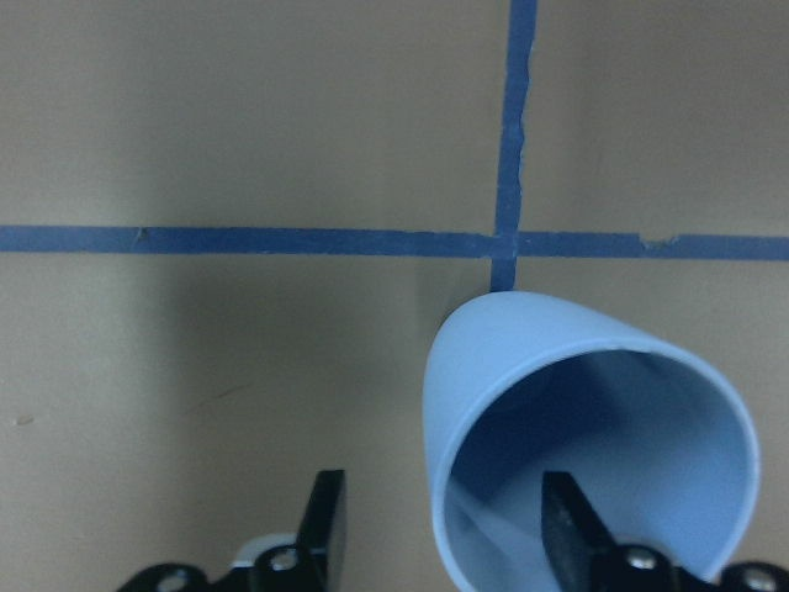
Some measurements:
The move that takes the tool tip to the cup, in its own frame, is 0.05 m right, 0.01 m up and 0.08 m forward.
